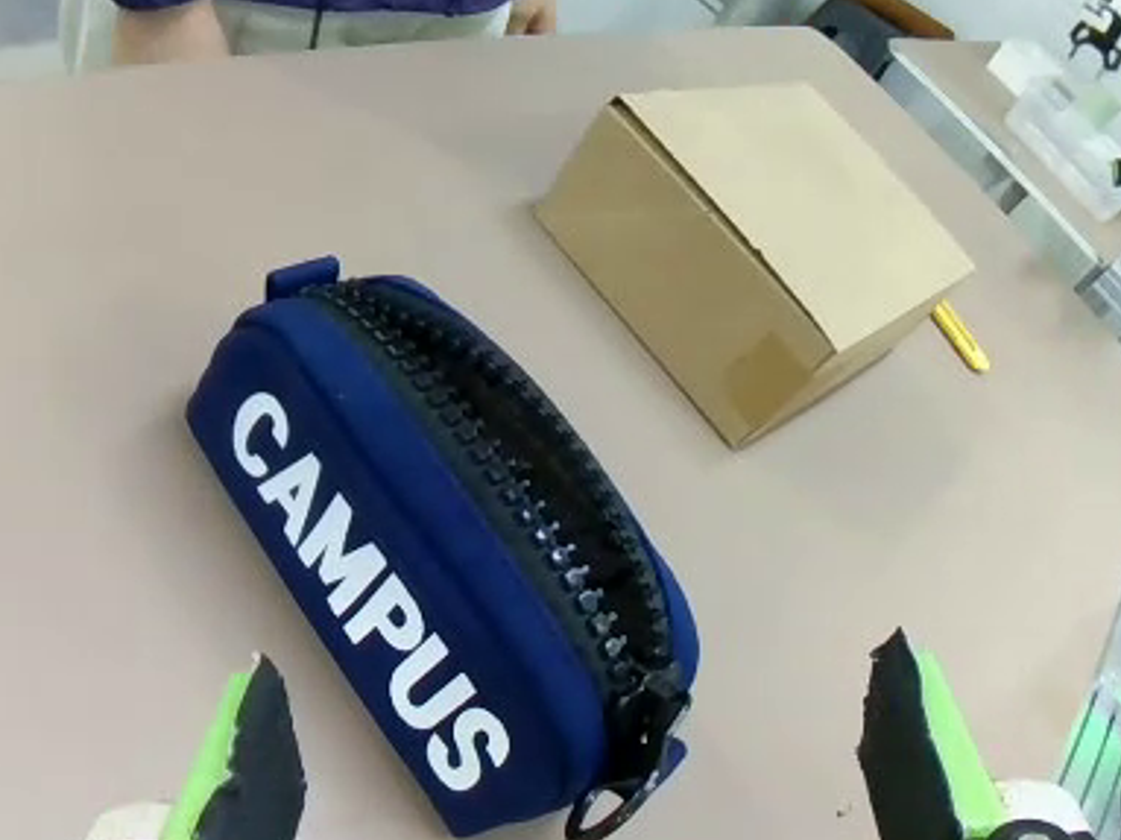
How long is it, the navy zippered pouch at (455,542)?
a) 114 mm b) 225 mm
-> b)
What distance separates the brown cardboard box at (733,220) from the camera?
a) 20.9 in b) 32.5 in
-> a)
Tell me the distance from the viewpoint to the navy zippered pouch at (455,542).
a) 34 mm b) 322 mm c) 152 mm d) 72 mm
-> b)
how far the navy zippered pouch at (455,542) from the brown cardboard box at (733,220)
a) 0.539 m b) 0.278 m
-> b)
